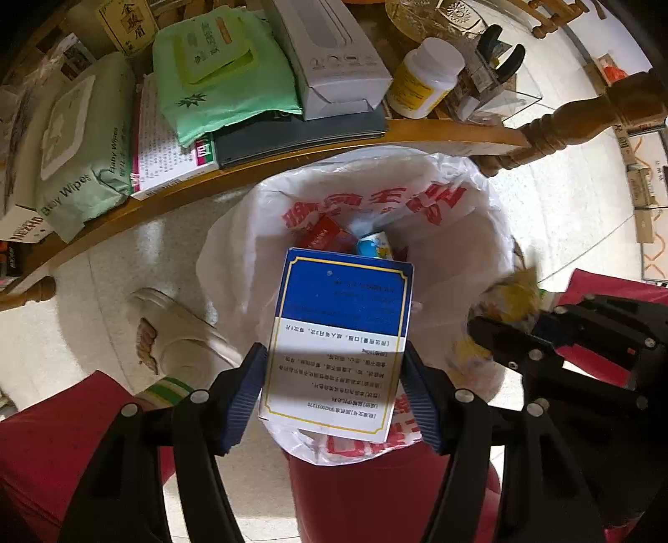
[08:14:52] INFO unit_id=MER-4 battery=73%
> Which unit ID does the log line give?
MER-4
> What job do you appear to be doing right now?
Putting a box into the trash
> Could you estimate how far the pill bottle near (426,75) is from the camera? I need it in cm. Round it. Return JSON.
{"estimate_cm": 15}
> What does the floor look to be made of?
The floor looks like it is made of pale, glossy tiles.
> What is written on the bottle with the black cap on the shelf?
The bottle's cap is white, not black.
